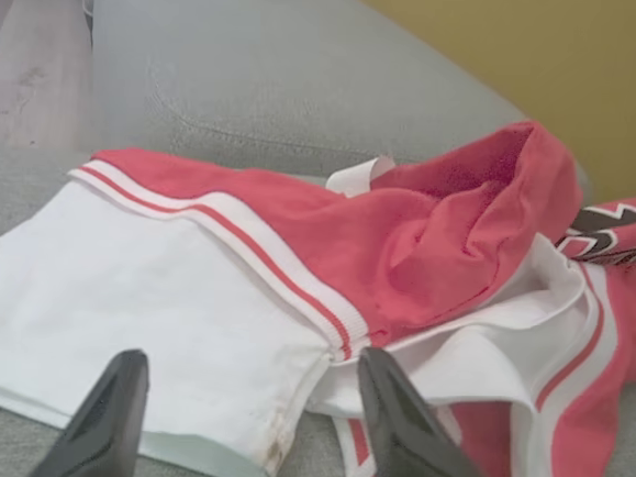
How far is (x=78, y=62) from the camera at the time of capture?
4.789ft

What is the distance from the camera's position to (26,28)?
1573 mm

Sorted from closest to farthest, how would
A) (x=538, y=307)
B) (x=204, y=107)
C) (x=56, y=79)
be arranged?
1. (x=538, y=307)
2. (x=204, y=107)
3. (x=56, y=79)

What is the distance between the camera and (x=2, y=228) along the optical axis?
213 millimetres

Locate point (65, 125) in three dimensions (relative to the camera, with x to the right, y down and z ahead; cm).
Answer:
(-53.9, -24.2, 113.5)

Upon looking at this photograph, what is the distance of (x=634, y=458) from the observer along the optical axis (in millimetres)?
208

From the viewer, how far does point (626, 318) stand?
0.22 metres

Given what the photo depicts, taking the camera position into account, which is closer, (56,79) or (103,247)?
(103,247)

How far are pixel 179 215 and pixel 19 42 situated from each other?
1.57 metres

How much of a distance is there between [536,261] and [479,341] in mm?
45

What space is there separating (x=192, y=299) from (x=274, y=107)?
377mm

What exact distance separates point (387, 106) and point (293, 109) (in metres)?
0.12

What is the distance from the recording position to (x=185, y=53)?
586mm

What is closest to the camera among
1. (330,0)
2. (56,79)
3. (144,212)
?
(144,212)

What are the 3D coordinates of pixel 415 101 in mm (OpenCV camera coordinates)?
(105, -148, 641)

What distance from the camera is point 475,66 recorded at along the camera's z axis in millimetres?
1002

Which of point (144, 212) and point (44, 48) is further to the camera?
point (44, 48)

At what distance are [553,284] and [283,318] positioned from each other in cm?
8.7

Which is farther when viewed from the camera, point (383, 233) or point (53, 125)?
point (53, 125)

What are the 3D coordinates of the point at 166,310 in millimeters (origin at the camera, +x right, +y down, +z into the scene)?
(-52, 24, 177)

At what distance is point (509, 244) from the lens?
7.02 inches

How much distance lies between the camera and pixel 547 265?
0.18 m

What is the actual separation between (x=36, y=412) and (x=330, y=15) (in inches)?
33.68
